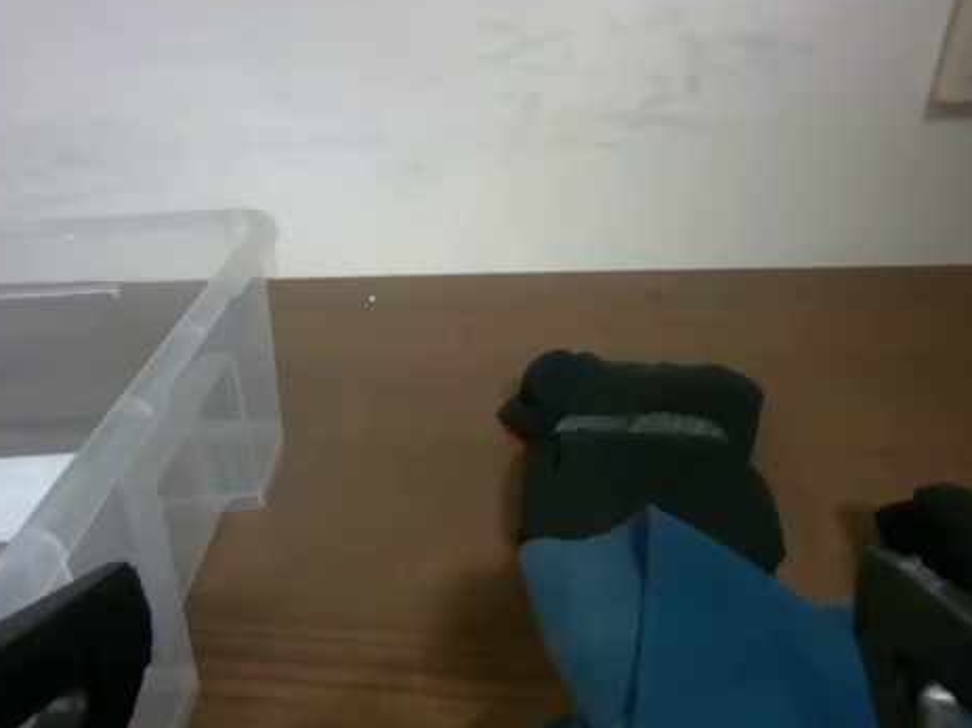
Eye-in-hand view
For the gripper to line up with the blue cloth at <687, 603>, what vertical move in the tool frame is needed?

It's 8.8 cm down.

Moving forward 20 cm along where it's aimed, does the hand stay short of the blue cloth at <687, 603>?

no

Is the blue cloth at <687, 603> left or right of the gripper, and by how much?

About 6.7 cm to the right, I think.

